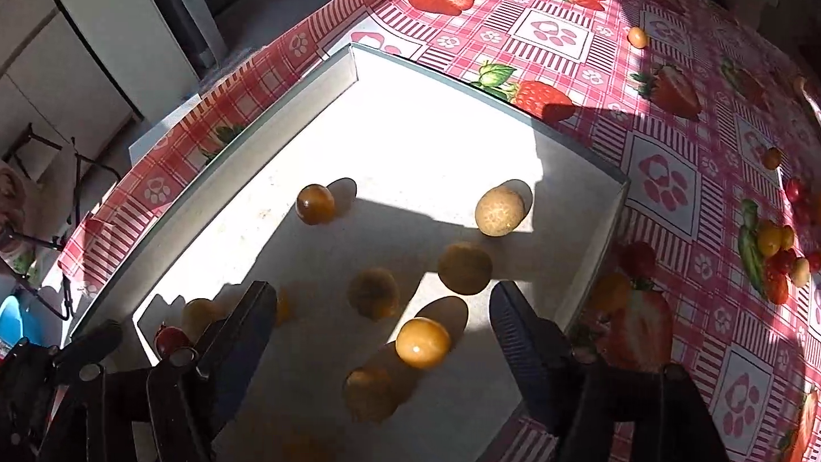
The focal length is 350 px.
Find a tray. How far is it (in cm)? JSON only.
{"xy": [614, 206], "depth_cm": 16.0}
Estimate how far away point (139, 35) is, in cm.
92.2
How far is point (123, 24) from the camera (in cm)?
85.0
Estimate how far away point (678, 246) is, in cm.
16.4
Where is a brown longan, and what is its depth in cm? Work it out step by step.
Pixel: (372, 292)
Edge pixels: (349, 301), (398, 289)
Apparent span = sqrt((398 - 349)**2 + (301 - 289)**2) = 50 px
Actual span ~ 2.4 cm
Depth = focal length * actual span / apparent span = 350 * 2.4 / 50 = 16.8 cm
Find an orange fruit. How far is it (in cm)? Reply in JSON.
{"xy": [423, 342], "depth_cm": 14.4}
